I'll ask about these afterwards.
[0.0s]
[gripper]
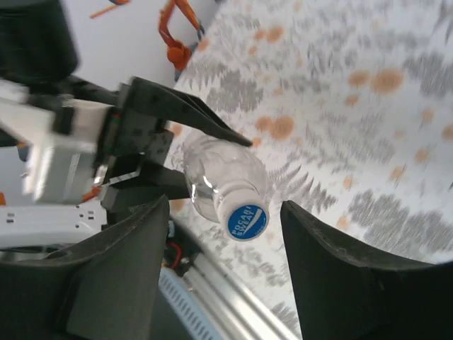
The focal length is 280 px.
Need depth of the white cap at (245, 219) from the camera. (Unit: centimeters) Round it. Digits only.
17
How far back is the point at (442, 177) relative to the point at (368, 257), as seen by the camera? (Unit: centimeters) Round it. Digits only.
26
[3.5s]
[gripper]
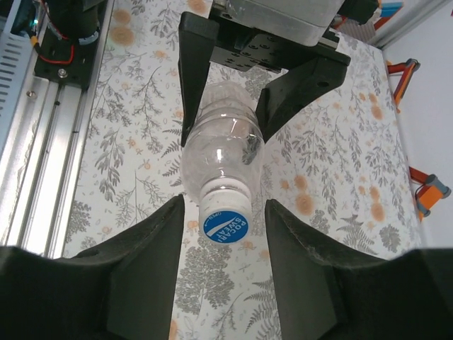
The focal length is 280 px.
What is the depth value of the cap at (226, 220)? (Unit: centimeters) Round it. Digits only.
15
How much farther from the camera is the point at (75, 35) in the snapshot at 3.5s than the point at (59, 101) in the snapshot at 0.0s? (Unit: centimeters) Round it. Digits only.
25
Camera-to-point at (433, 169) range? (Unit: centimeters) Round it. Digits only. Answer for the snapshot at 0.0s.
34
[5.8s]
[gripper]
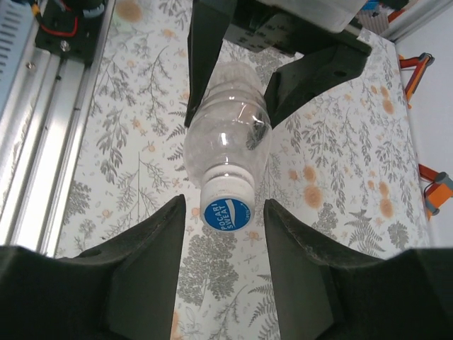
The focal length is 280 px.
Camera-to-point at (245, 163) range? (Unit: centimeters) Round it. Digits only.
17
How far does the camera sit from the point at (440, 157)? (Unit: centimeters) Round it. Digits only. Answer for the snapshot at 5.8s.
66
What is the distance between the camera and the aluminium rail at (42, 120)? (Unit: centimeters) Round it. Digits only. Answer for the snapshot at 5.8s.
35
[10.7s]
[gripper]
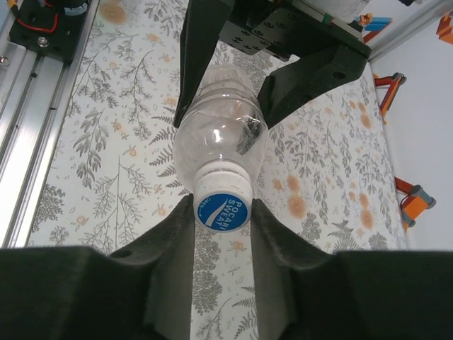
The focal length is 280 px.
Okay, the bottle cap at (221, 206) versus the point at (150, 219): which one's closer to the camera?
bottle cap at (221, 206)
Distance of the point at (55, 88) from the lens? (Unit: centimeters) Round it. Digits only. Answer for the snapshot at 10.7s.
36
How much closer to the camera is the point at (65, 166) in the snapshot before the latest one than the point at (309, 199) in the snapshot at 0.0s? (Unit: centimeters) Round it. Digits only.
8
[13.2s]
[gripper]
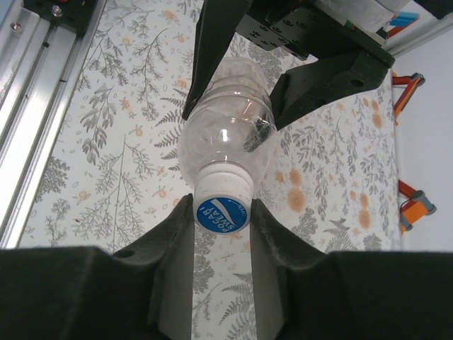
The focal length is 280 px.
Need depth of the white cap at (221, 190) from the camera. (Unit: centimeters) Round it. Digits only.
13
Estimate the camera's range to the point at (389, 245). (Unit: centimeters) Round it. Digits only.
61
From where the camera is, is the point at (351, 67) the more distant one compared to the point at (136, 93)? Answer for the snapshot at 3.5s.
yes
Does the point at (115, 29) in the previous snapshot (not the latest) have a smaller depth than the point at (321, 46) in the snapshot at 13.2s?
no
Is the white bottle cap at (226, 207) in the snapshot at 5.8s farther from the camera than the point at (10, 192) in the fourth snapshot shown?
no
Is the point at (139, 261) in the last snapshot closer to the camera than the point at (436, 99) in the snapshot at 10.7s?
yes
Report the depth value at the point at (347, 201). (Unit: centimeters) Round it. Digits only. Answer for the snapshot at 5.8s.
53
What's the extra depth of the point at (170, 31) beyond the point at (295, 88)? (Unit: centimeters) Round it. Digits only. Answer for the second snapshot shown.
32
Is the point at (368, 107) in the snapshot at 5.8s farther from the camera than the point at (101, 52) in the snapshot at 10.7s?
yes
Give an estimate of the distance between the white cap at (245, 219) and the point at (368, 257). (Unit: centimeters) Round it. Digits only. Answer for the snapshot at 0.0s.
10
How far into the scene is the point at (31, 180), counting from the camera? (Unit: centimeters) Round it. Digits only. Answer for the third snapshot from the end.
32
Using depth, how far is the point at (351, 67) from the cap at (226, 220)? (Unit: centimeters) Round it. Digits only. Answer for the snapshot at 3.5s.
72
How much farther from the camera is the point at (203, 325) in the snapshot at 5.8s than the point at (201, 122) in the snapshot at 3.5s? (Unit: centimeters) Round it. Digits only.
16
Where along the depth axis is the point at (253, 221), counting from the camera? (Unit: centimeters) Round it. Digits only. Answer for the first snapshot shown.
17
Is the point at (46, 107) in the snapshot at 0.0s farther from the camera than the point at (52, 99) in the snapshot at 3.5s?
no
